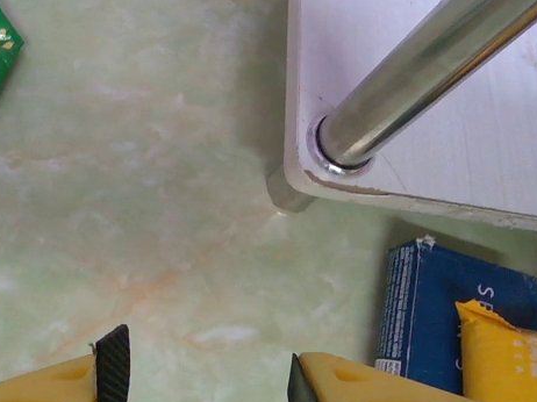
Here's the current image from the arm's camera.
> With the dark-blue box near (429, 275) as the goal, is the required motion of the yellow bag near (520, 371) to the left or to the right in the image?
left
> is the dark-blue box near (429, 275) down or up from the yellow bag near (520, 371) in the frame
up
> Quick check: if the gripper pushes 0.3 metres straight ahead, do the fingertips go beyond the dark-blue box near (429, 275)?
yes
